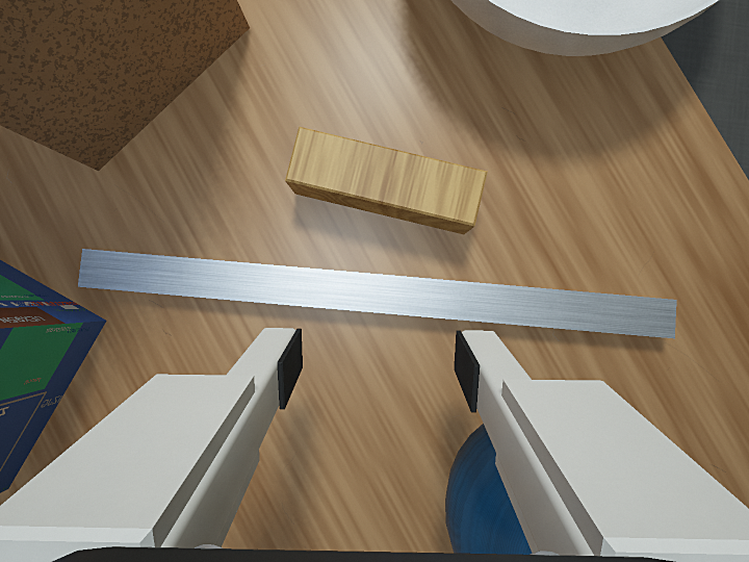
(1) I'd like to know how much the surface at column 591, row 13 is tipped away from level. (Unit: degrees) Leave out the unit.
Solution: 1
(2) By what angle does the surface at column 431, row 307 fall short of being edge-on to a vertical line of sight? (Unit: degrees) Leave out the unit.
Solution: 90
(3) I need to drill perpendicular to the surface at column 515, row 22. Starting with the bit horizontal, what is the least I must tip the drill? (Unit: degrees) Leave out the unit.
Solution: 2
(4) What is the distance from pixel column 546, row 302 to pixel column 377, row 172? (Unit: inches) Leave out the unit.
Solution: 3
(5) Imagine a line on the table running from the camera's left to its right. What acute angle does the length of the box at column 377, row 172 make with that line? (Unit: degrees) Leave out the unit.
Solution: 14
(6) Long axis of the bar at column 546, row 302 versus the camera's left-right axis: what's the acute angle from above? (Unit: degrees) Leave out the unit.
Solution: 5
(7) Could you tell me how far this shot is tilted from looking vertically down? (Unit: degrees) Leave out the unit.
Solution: 3
